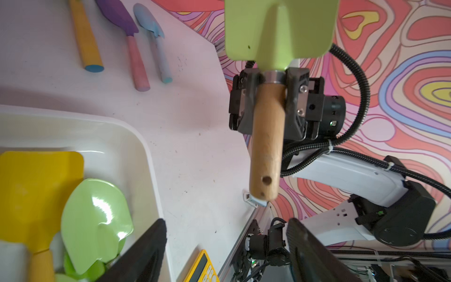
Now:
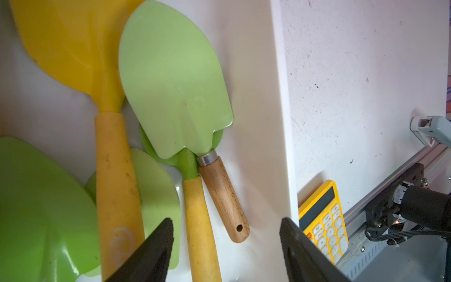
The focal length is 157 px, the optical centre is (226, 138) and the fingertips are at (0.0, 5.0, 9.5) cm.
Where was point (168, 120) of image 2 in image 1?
[87, 243]
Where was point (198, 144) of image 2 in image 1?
[107, 255]
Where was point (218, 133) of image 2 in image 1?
[122, 241]
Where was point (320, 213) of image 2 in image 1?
[200, 277]
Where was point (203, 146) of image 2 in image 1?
[111, 255]
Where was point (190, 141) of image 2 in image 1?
[101, 253]
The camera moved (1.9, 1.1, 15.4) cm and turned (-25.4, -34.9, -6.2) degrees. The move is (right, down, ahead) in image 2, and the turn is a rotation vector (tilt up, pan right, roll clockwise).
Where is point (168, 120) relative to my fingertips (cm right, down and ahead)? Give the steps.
In image 1: (87, 243)
Lens distortion: small
With the camera's turn undone = (87, 243) rotated by (25.4, 34.9, 6.2) degrees = (212, 141)
Disparity in x = 212 − 168 = 44 px
Pixels from centre = 212 − 226 = -14 px
Depth = (focal length × move right − pixels from centre × move ahead) / disparity = (157 × 1.9 − (-14) × 15.4) / 44 = (298.3 − (-215.6)) / 44 = 513.9 / 44 = 11.7 cm
Right of the camera = (x − centre x) × depth / focal length = (168 − 226) × 11.7 / 157 = -4.3 cm
Down from the camera = (y − centre y) × depth / focal length = (120 − 138) × 11.7 / 157 = -1.3 cm
Offset = (right, down, depth) − fingertips = (-4.3, -1.3, 11.7) − (0.0, 5.0, 9.5) = (-4.3, -6.3, 2.2) cm
Between the fingers? no
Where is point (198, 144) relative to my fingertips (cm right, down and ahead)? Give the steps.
In image 1: (107, 255)
Lens distortion: small
With the camera's turn undone = (107, 255) rotated by (25.4, 34.9, 6.2) degrees = (224, 152)
Disparity in x = 224 − 198 = 26 px
Pixels from centre = 224 − 226 = -2 px
Depth = (focal length × move right − pixels from centre × move ahead) / disparity = (157 × 1.9 − (-2) × 15.4) / 26 = (298.3 − (-30.8)) / 26 = 329.1 / 26 = 12.7 cm
Right of the camera = (x − centre x) × depth / focal length = (198 − 226) × 12.7 / 157 = -2.3 cm
Down from the camera = (y − centre y) × depth / focal length = (144 − 138) × 12.7 / 157 = 0.5 cm
Offset = (right, down, depth) − fingertips = (-2.3, 0.5, 12.7) − (0.0, 5.0, 9.5) = (-2.3, -4.5, 3.2) cm
Between the fingers? no
